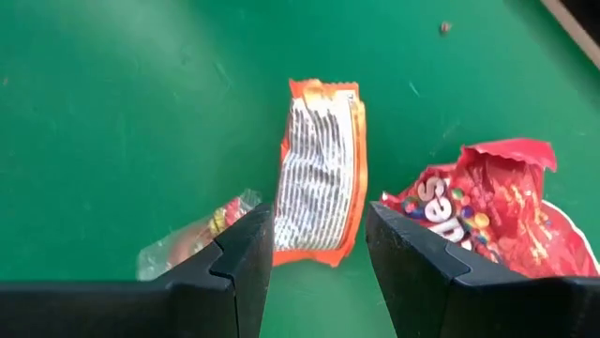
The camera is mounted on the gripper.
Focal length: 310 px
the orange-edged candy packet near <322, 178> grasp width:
3.7 cm
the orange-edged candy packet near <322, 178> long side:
7.7 cm
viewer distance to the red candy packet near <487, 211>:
12.1 cm
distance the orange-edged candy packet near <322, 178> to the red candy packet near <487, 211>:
6.7 cm
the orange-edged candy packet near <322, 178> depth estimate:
12.4 cm
